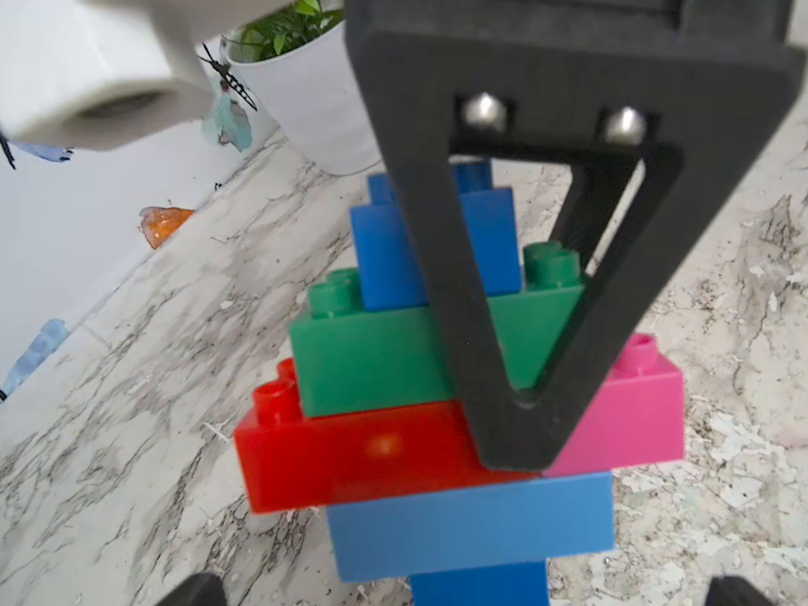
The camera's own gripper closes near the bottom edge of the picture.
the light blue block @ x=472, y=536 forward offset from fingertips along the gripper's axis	1.4 cm
